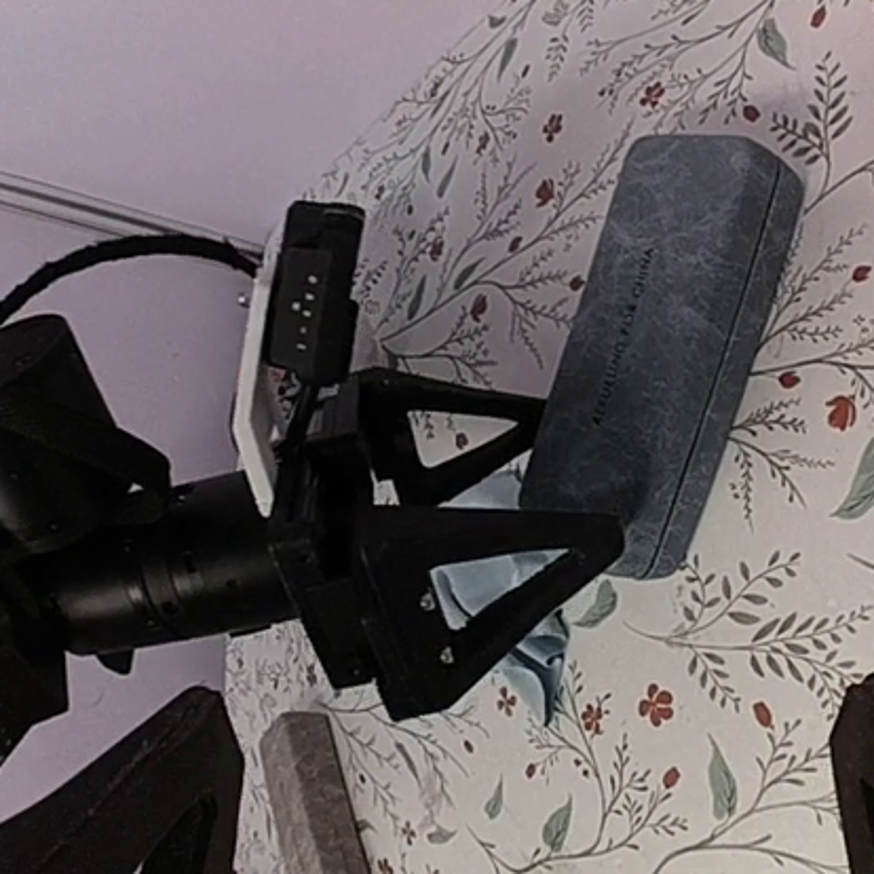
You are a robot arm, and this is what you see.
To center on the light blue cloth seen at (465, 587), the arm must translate left.
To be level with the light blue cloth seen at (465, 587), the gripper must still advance 20 cm.
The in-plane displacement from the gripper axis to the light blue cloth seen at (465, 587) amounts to 3 cm left and 16 cm down.
